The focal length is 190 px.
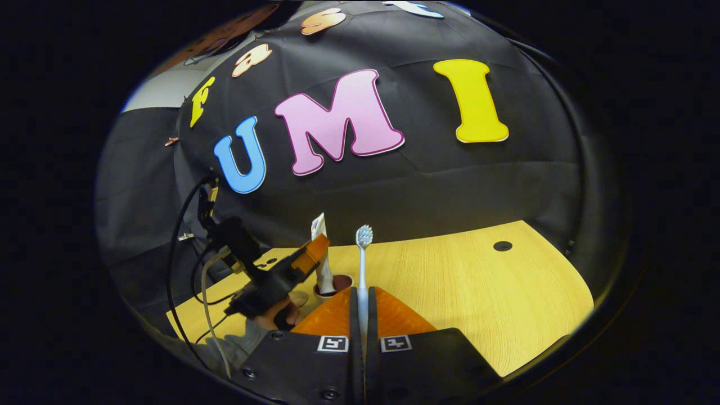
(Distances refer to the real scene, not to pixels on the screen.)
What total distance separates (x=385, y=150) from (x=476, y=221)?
0.38 m

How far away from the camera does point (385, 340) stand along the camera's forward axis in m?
0.06

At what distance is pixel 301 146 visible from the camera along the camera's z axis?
50.6cm

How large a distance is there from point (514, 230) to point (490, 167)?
0.721ft

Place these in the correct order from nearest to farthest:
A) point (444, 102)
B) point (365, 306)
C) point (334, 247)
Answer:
point (365, 306), point (444, 102), point (334, 247)

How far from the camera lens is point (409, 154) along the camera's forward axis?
454mm

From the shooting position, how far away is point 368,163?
49.2 centimetres

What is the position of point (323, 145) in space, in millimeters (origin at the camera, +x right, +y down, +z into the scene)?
(-109, -205, 491)

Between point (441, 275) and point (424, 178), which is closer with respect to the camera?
point (441, 275)

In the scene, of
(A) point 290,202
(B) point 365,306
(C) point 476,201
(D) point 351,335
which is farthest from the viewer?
(A) point 290,202

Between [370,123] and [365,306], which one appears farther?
[370,123]

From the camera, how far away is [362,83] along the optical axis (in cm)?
39.6

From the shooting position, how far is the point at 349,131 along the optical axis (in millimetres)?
459

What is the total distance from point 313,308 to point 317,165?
1.466 feet

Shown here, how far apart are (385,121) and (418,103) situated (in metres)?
0.11

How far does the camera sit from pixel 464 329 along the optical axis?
175 millimetres

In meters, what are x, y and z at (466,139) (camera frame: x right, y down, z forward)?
(0.283, -0.207, 0.393)

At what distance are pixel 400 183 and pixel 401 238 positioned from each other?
0.21m

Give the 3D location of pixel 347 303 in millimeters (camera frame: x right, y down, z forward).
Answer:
(-9, 76, 110)

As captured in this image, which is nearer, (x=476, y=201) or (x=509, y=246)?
(x=509, y=246)

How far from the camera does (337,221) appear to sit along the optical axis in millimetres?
625

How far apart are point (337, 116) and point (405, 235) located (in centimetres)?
46.9

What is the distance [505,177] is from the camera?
396mm
